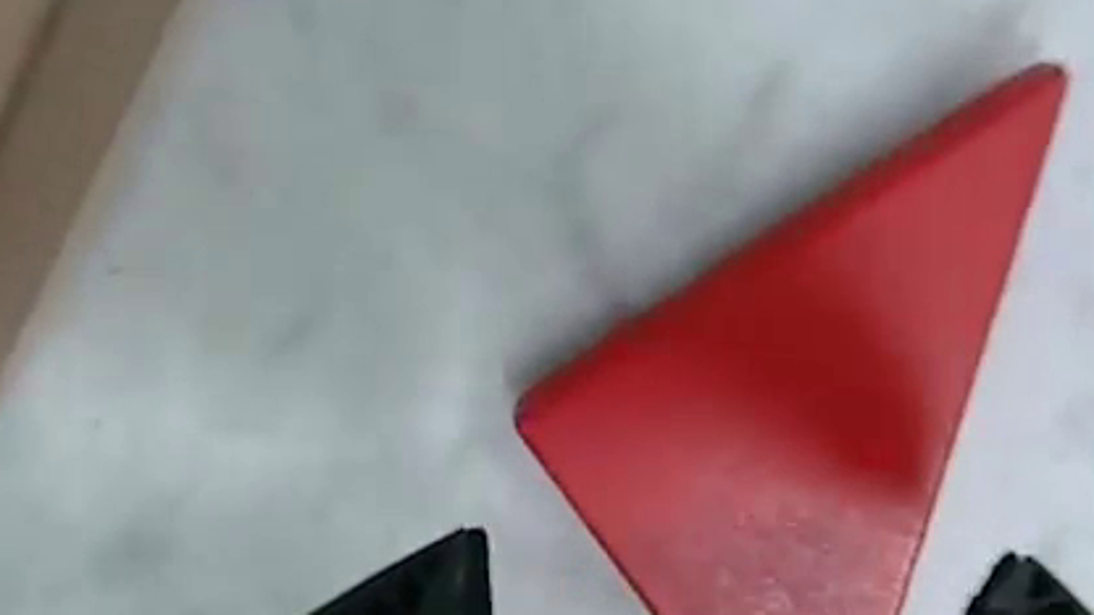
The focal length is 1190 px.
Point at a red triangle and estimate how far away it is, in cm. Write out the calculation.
Pixel: (795, 479)
Endpoints: (598, 342), (951, 455)
Apparent size = sqrt((951 - 598)^2 + (455 - 342)^2) = 371 px
Physical size: about 4.6 cm
Depth = focal length * physical size / apparent size = 1190 * 4.6 / 371 = 14.8 cm
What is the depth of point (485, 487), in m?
0.154
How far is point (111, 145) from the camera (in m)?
0.139
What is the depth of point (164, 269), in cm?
14.5
